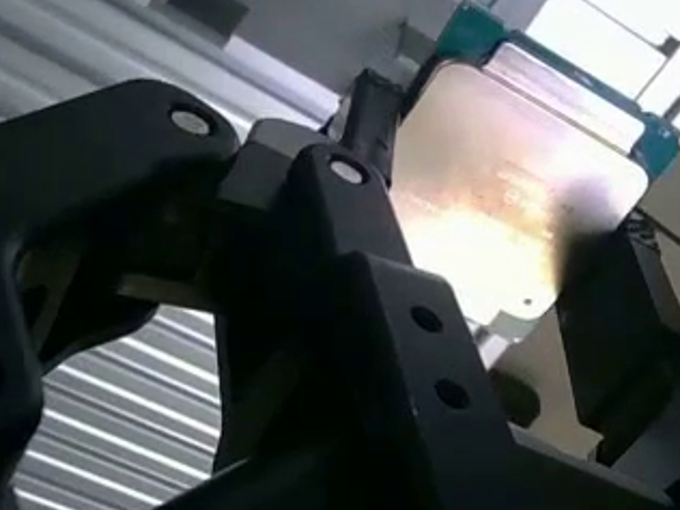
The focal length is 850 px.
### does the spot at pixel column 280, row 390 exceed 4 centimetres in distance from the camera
Yes.

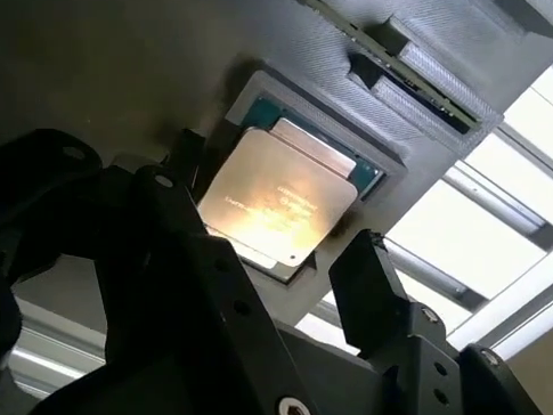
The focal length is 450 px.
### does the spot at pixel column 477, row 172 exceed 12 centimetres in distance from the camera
Yes.

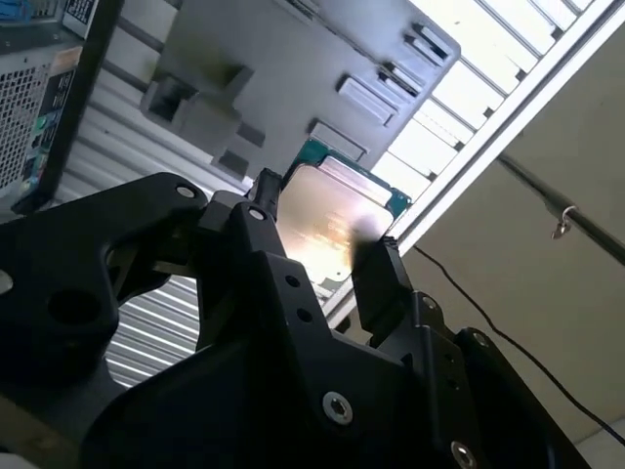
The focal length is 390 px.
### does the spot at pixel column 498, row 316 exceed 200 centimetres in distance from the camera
No.

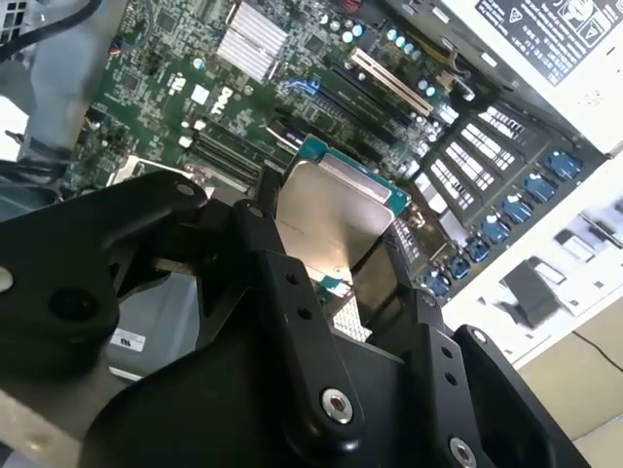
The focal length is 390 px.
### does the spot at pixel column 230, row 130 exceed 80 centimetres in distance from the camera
No.

